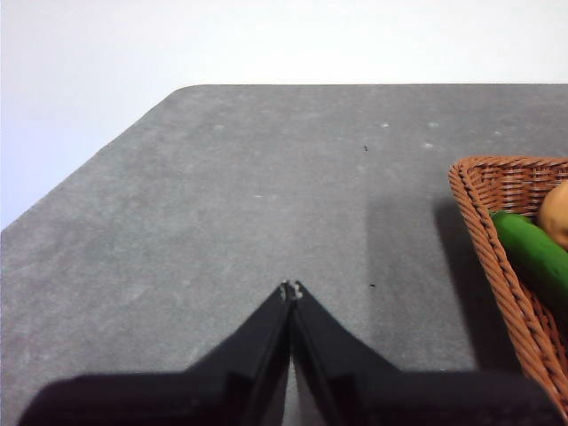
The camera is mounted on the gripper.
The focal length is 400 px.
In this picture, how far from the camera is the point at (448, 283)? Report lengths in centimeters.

Roughly 30 cm from the viewpoint.

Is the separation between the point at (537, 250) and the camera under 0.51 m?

Yes.

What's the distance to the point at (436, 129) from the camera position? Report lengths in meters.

Looks like 0.54 m.

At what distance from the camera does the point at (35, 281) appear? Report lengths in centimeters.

It's roughly 32 cm from the lens.

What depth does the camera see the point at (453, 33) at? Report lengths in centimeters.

67 cm from the camera.

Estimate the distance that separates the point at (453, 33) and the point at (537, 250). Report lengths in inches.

It comes to 21 in.

